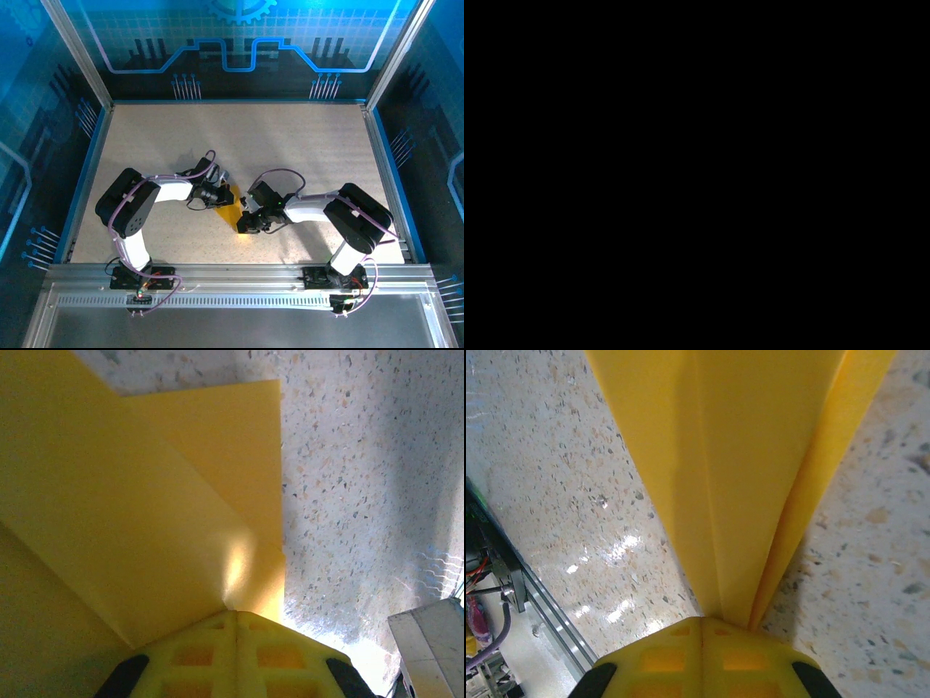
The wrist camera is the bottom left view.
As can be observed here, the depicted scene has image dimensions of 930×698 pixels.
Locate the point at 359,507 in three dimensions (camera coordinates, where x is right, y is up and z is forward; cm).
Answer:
(6.0, 0.8, 13.2)

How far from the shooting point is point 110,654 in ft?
0.210

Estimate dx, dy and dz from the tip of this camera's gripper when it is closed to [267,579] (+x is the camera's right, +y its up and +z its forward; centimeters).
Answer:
(1.1, 1.5, 0.4)

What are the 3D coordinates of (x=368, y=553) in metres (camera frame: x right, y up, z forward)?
(0.076, -0.017, 0.156)

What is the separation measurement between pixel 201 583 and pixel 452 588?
45.2 cm

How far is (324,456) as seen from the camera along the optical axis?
0.103m

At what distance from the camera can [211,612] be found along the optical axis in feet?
0.270

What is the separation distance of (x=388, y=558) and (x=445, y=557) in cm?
17.9

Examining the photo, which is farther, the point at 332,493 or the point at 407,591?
the point at 407,591

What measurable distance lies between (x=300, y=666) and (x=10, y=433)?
0.071 m

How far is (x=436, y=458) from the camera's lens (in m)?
0.189

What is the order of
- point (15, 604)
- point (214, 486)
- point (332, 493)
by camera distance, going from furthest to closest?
point (332, 493) > point (214, 486) > point (15, 604)

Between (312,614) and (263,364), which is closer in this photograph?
(263,364)

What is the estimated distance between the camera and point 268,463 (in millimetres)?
83

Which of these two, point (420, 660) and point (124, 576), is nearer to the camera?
point (124, 576)

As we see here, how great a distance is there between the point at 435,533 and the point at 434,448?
0.098 meters

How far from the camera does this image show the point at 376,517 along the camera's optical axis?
0.488 feet

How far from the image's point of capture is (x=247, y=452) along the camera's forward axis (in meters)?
0.075

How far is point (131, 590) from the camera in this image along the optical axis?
63 mm

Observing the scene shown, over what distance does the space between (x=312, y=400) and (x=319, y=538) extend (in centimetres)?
5.4

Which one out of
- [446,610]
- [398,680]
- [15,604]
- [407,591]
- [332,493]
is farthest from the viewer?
[398,680]

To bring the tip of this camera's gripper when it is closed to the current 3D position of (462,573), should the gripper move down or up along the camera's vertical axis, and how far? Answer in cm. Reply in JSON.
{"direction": "down", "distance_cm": 3.8}

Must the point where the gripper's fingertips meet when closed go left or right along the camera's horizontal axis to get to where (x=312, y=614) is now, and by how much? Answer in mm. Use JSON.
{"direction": "right", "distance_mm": 36}

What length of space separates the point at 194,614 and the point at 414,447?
6.14 inches

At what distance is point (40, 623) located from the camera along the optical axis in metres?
0.053

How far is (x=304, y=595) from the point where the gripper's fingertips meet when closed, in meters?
0.041

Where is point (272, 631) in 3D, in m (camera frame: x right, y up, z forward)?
(0.011, -0.029, 0.075)
